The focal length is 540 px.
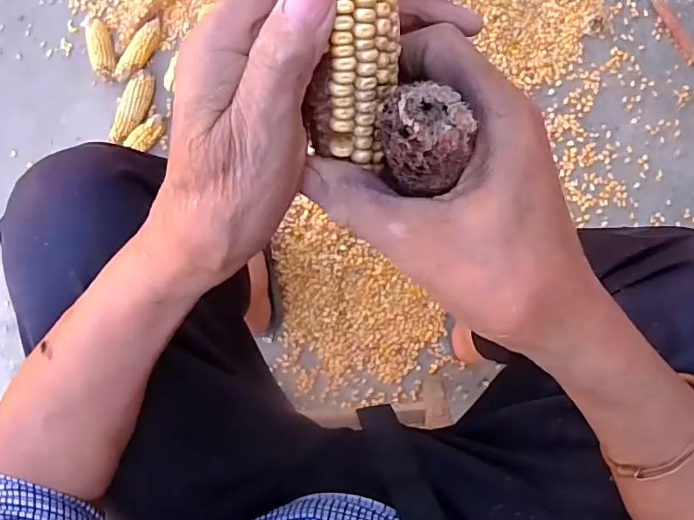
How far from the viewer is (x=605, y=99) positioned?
0.703 meters

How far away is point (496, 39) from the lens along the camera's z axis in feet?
2.247

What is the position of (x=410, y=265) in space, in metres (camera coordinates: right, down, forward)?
(0.022, 0.002, 0.185)

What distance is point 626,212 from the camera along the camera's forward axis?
72.2cm

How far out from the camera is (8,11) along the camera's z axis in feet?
2.434

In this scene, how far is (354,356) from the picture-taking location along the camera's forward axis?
0.781 m

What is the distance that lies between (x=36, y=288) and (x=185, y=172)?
0.535 feet

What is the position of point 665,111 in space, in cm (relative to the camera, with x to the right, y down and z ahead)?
(48.2, -22.4, 69.6)

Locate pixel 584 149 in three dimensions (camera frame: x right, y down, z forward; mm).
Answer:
(340, -157, 712)

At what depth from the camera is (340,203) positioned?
0.187m

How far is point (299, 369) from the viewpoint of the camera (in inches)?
31.04

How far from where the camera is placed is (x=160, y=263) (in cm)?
19.4

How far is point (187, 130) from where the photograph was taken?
0.161m
